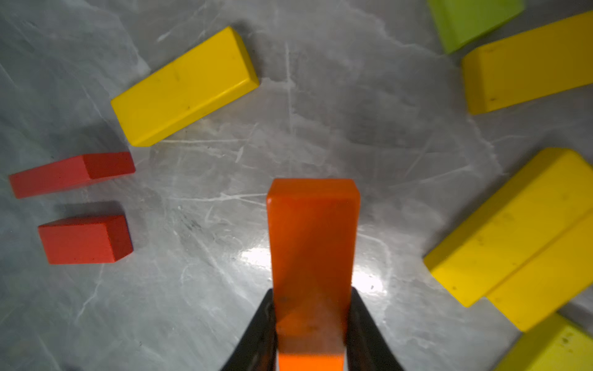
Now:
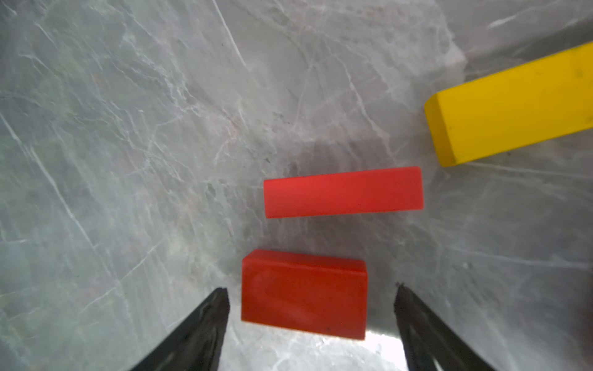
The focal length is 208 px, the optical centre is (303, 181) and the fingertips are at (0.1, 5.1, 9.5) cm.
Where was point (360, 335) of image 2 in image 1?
[111, 260]
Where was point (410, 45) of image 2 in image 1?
[114, 60]
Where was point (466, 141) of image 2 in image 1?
[134, 130]
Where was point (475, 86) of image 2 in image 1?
[130, 93]
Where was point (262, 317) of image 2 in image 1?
[58, 259]
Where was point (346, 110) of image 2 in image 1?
[89, 114]
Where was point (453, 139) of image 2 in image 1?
[125, 130]
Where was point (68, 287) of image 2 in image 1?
out of view
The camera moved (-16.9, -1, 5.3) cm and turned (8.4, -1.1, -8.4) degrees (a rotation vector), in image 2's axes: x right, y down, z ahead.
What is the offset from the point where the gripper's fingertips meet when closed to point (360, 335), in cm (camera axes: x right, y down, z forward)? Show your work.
Match in image 1: (111, 260)
Lens distortion: small
Corrected for the turn = (111, 260) rotated by (-8.4, 1.1, 8.4) degrees = (95, 264)
Shift in x = 95 - 360 = -265 px
Pixels from centre = 95 - 303 = -208 px
Depth = (focal length · move right - pixels from centre · move ahead) / shift = (208 · (-16.9) - (-208) · 5.3) / (-265) = (-3515.2 - (-1102.4)) / (-265) = -2412.8 / (-265) = 9.1 cm
Right of the camera ≈ 2.5 cm
Down from the camera ≈ 6.3 cm
Offset = (right, down, depth) - fingertips = (2.5, 6.3, 9.1) - (0.1, 5.1, 9.5) = (2.4, 1.2, -0.4) cm
If I closed now, would that point be between the fingertips? maybe
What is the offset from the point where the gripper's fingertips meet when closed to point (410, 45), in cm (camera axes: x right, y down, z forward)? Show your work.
Match in image 1: (114, 60)
Lens distortion: small
Corrected for the turn = (114, 60) rotated by (-8.4, 1.1, 8.4) degrees = (151, 76)
Shift in x = 151 - 410 = -259 px
Pixels from centre = 151 - 303 = -152 px
Depth = (focal length · move right - pixels from centre · move ahead) / shift = (208 · (-16.9) - (-152) · 5.3) / (-259) = (-3515.2 - (-805.6)) / (-259) = -2709.6 / (-259) = 10.5 cm
Right of the camera ≈ 5.4 cm
Down from the camera ≈ -6.4 cm
Offset = (right, down, depth) - fingertips = (5.4, -6.4, 10.5) - (0.1, 5.1, 9.5) = (5.3, -11.5, 1.0) cm
If I closed now, would that point be between the fingertips? no
